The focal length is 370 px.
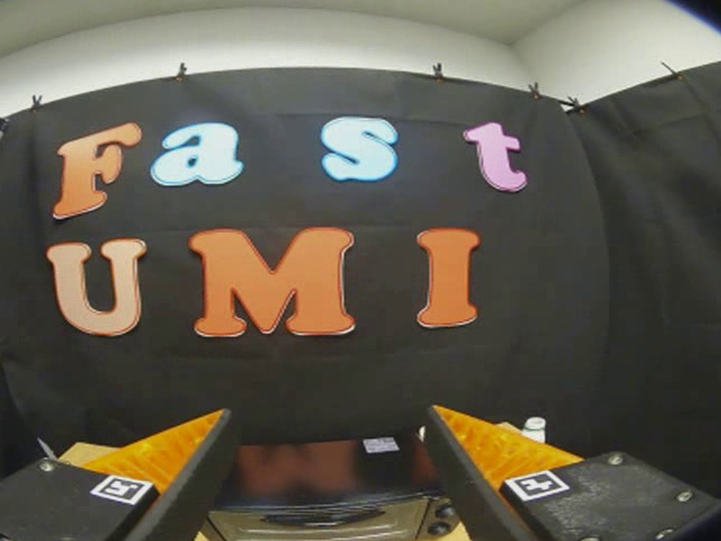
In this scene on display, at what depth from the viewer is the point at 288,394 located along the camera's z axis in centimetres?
80.6

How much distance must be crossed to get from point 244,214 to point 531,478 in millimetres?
803

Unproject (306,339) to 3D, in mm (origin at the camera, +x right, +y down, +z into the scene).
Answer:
(-122, 181, 813)

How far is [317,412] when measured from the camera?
2.671 feet

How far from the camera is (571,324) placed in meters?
0.940

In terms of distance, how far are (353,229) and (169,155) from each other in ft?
1.615

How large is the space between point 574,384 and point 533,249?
50.0cm

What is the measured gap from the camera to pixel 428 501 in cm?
41.8

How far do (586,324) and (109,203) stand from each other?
137.1cm

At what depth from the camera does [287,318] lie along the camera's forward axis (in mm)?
804

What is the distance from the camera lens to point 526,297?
92.0 centimetres

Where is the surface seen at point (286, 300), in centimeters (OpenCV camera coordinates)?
(-16.5, 7.6, 80.0)

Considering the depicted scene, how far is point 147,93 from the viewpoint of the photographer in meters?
0.761

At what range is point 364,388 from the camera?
0.834m

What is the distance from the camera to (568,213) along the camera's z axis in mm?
963

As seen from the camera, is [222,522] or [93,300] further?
[93,300]

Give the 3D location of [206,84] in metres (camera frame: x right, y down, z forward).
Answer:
(-0.390, -0.571, 0.788)

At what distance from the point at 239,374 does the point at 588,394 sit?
1050 mm

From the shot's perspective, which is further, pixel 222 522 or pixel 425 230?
pixel 425 230

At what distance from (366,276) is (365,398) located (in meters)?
0.337

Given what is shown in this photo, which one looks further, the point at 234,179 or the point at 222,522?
the point at 234,179
